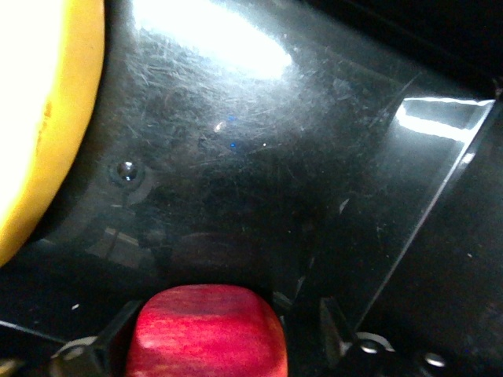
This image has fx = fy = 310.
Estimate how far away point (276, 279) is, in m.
0.169
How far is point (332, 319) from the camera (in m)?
0.129
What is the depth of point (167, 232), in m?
0.158
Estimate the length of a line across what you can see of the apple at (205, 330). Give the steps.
Physical span: about 6.6 cm
Edge pixels: (134, 330), (282, 330)
Span in the image = 282 - 134 = 148 px
